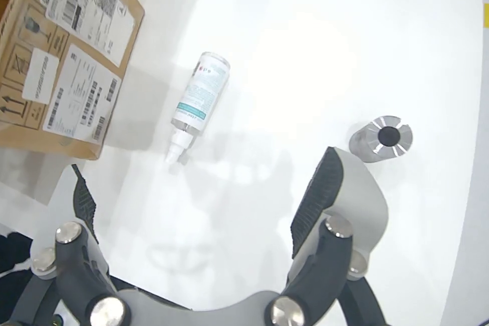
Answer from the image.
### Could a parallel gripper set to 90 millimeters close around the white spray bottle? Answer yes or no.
yes

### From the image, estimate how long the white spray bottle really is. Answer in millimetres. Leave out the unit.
143

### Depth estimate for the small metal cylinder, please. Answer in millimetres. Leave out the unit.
210

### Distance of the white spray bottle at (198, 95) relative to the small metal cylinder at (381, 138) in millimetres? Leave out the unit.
185

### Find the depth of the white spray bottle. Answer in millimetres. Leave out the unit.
278

